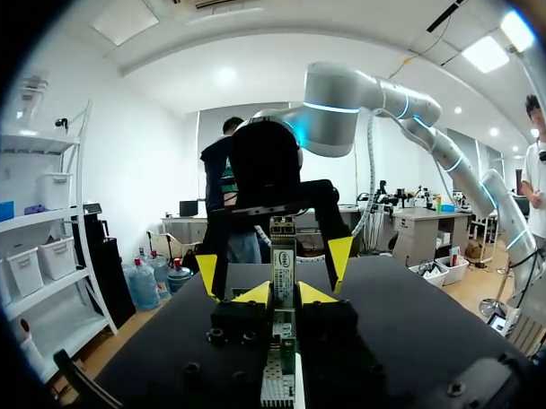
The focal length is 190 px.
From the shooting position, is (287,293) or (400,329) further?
(400,329)

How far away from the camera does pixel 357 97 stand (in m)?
0.251

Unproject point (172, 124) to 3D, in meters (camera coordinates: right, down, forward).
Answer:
(-1.733, -1.389, 2.717)

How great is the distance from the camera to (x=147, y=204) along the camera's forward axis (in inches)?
86.08

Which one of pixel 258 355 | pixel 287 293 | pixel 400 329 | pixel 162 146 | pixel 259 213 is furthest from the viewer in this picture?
pixel 162 146

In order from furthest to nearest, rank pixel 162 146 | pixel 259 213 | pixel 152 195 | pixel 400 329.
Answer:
pixel 162 146 → pixel 152 195 → pixel 400 329 → pixel 259 213

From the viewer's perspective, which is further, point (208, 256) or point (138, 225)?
point (138, 225)

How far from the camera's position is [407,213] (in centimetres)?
170.5

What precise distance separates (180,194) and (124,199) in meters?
1.348

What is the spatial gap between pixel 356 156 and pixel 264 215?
3.123m

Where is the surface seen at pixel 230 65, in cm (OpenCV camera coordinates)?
(-54.0, -169.3, 179.1)

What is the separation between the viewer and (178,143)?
2968mm

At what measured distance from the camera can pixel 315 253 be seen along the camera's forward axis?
2852 mm

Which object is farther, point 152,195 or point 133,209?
point 152,195

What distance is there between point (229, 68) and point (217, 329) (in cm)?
256.5

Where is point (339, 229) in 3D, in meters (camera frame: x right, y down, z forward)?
(0.054, 0.020, 0.144)

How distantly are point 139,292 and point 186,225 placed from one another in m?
1.939

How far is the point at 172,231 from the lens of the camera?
2.804 metres

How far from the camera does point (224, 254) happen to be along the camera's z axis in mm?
158

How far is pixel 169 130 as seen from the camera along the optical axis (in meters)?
2.636

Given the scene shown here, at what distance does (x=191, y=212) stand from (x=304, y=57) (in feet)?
8.430

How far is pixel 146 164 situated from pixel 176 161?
0.815 metres

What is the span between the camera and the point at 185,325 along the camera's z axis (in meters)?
0.293
